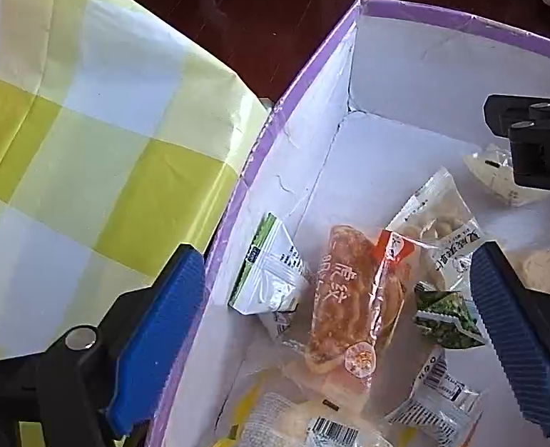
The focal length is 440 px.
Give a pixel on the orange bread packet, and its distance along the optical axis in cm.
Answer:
[352, 307], 24.3 cm

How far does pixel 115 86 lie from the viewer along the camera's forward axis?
19.4 centimetres

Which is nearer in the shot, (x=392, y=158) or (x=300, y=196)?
(x=300, y=196)

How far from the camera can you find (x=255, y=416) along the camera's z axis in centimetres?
22.7

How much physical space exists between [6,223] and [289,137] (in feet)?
0.509

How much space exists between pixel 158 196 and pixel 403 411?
0.189 m

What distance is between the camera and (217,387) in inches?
9.33

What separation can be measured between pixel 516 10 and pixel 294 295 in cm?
116.6

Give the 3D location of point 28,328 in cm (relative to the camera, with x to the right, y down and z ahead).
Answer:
(-10.3, 4.8, 15.9)

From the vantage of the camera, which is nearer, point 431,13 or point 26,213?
point 26,213

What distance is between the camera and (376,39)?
0.886ft

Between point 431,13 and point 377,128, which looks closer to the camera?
point 431,13

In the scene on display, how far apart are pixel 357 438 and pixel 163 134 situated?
0.185 metres

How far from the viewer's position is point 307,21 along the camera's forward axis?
3.348ft

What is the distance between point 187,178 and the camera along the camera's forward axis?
181 millimetres

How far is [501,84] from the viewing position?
0.269 metres

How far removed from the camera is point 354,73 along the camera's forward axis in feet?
1.004

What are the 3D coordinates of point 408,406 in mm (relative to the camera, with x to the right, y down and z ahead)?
(76, 114, 244)
